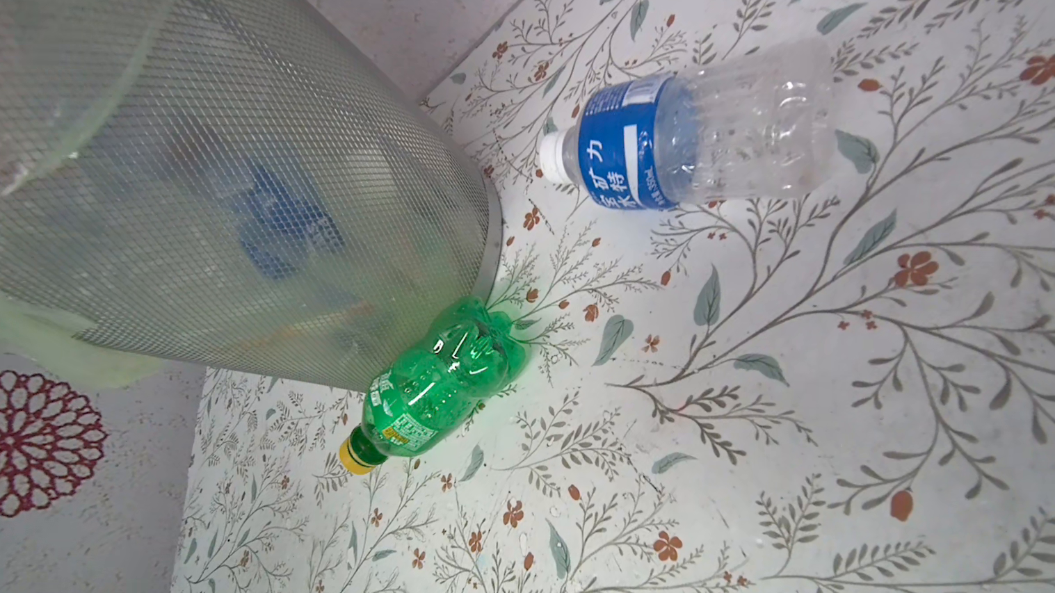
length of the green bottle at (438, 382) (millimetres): 153
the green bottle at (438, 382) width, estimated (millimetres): 57
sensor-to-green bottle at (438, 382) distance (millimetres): 294
